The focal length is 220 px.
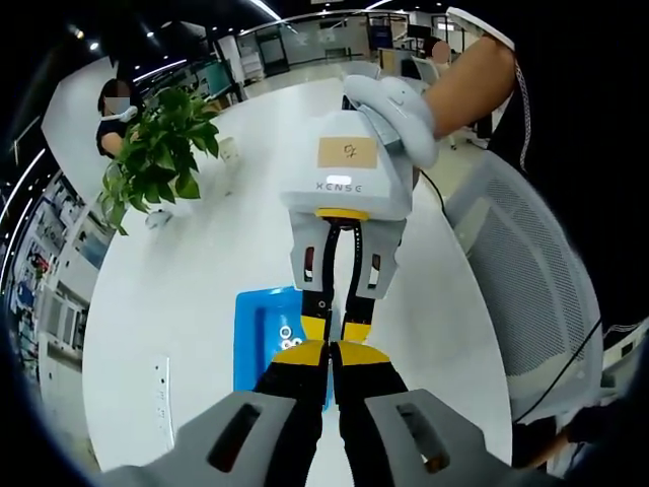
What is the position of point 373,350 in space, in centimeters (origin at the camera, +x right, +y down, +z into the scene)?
(2.2, 5.1, 9.2)

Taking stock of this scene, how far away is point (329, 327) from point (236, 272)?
27.3 centimetres

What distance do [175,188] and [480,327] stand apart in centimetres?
65.3

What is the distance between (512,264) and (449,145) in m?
1.989

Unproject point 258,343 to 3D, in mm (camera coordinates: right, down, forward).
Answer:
(-107, 151, 288)

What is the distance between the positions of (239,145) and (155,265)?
52.8cm

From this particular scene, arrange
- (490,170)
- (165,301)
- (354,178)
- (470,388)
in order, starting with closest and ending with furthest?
(354,178) < (470,388) < (490,170) < (165,301)

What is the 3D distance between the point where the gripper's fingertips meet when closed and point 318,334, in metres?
0.050

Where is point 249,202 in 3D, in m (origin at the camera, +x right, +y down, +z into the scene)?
(-0.190, -0.100, 0.486)

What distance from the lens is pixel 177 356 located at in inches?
11.28

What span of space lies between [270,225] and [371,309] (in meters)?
0.324

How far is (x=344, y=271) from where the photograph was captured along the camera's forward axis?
343 mm

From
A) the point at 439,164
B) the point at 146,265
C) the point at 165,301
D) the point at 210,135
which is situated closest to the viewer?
the point at 165,301

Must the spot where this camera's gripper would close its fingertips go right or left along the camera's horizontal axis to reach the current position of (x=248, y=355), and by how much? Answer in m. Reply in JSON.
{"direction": "left", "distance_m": 0.118}

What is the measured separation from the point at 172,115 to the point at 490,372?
76.7 cm

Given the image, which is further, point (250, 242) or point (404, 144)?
point (250, 242)

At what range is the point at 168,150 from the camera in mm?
296

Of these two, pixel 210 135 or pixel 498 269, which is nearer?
pixel 498 269

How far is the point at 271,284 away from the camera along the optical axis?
35.0cm

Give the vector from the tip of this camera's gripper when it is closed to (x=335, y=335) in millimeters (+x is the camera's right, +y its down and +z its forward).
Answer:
(6, 72, 171)

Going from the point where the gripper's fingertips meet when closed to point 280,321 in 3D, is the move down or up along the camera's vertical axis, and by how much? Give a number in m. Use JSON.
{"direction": "down", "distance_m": 0.060}

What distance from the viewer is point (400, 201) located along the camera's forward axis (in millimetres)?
94

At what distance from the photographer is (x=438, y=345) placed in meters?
0.249

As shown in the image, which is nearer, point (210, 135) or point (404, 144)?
point (404, 144)

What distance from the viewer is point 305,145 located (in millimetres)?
89

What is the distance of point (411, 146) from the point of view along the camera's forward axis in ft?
0.276

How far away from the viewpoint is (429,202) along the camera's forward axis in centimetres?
39.8
